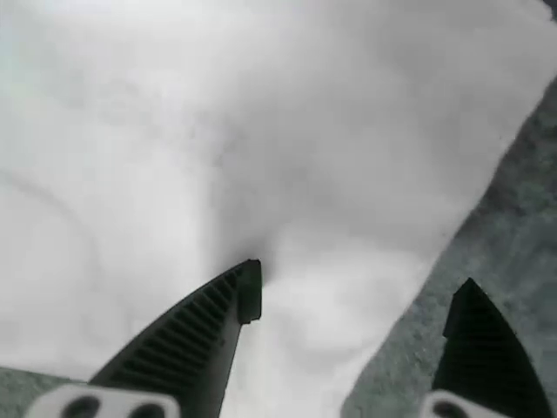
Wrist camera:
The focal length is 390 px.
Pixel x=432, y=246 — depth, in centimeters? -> 13.6 cm
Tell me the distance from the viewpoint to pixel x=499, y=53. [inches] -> 4.5 in
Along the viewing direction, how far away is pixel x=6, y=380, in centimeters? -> 17.4 cm
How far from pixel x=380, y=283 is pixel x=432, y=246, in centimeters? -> 2.3 cm
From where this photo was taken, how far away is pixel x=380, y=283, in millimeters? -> 142 mm
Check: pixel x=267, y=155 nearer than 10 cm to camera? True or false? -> false
